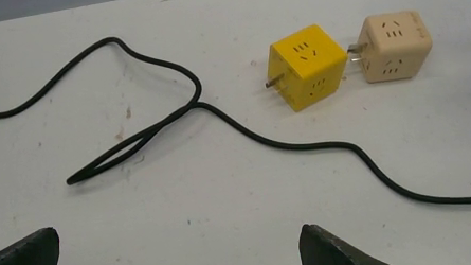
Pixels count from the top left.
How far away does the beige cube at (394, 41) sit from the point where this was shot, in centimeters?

Roughly 42.9 centimeters

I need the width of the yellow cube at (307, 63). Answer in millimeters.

Roughly 84 millimeters

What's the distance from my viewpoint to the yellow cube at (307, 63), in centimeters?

Roughly 42.2 centimeters

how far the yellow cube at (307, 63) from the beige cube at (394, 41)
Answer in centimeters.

Roughly 9.7 centimeters

